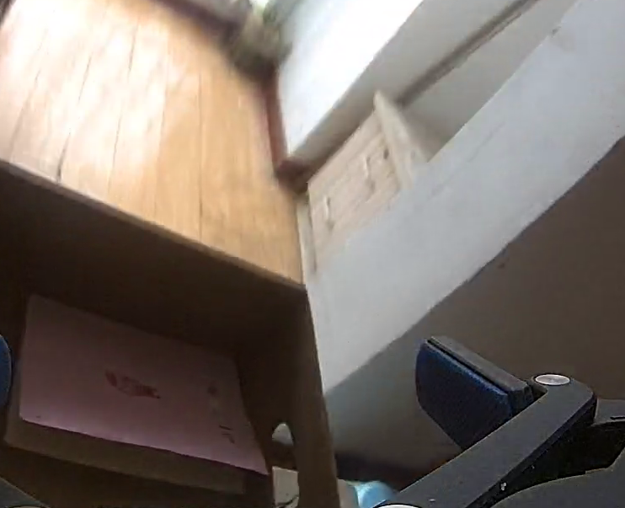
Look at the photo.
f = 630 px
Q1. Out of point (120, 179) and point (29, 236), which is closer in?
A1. point (29, 236)

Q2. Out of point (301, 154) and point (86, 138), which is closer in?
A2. point (86, 138)

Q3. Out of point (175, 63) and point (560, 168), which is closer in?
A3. point (560, 168)

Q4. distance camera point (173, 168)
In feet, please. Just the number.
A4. 5.3

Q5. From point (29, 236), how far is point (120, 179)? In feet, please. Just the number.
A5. 3.6

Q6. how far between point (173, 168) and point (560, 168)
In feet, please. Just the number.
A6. 3.5

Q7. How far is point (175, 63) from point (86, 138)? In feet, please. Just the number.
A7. 1.9

